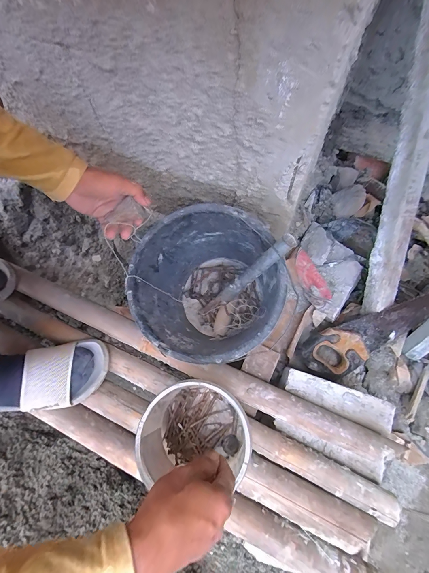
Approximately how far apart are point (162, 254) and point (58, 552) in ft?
1.50

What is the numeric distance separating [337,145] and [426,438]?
0.78m

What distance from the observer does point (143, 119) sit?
1.577 feet

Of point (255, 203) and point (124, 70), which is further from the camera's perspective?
point (255, 203)

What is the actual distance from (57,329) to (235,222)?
1.334 feet

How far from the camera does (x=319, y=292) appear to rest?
63.1cm

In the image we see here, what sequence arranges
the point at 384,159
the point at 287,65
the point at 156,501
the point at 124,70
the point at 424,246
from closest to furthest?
the point at 156,501 < the point at 287,65 < the point at 124,70 < the point at 424,246 < the point at 384,159

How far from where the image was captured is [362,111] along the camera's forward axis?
84.9 centimetres

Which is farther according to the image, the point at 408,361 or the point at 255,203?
the point at 408,361

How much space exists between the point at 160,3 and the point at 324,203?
55.6 cm

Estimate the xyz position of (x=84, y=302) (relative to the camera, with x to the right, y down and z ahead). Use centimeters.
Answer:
(-25.5, 3.2, 55.9)

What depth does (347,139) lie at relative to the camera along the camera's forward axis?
0.83 m

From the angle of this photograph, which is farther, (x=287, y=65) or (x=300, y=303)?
(x=300, y=303)

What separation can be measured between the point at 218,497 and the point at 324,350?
1.623 feet

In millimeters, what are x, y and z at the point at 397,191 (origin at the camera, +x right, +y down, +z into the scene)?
(348, -181, 540)

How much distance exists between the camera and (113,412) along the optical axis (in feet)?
1.64

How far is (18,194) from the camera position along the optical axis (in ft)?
2.43

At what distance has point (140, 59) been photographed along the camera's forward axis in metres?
0.39

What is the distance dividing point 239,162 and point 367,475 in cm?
57.1

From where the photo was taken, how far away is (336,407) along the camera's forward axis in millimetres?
511

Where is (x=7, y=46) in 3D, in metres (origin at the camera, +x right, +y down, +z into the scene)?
(-0.338, -0.391, 0.463)

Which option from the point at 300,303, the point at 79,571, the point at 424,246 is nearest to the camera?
the point at 79,571

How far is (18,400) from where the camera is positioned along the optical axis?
0.46 metres
